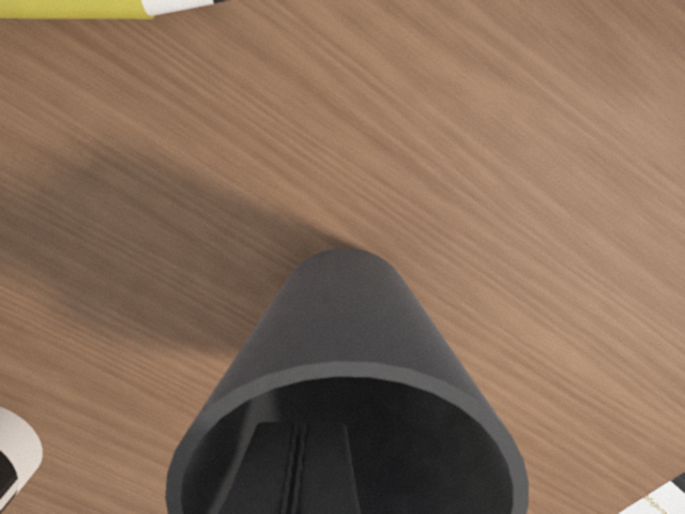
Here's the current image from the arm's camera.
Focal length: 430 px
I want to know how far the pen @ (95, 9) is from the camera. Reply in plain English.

It's 11.8 cm away.

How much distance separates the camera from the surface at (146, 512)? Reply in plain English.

Estimated at 20.2 cm.

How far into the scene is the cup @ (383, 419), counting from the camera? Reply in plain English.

About 13.9 cm.

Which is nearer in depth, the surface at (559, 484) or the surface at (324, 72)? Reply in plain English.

It's the surface at (324, 72).

